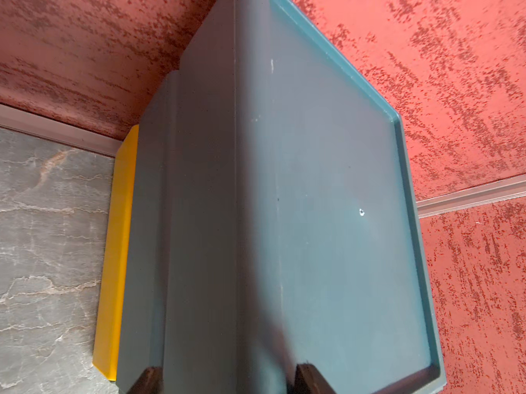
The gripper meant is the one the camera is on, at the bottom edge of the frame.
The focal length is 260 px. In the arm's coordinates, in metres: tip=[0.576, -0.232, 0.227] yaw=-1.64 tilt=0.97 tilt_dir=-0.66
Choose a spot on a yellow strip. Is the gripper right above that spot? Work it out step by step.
Yellow strip: at (104, 347)
Where the gripper would land: (229, 378)
Offset right in the image ≈ -0.003 m
Offset up in the image ≈ -0.004 m
Image right, in the arm's axes = (cos(yaw), sin(yaw)) = (cos(-1.64), sin(-1.64)) = (-0.069, -0.998)
Image up, in the arm's axes = (-sin(yaw), cos(yaw)) = (0.998, -0.069)
Move = offset right × image right + offset up × image up = -0.003 × (-0.069, -0.998) + (-0.004) × (0.998, -0.069) = (-0.004, 0.003) m
New position = tip + move = (0.576, -0.232) + (-0.004, 0.003) = (0.572, -0.229) m
Distance to move = √((-0.004)² + 0.003²) = 0.005 m
Lined up (within 0.02 m)? 0.005 < 0.02, so yes
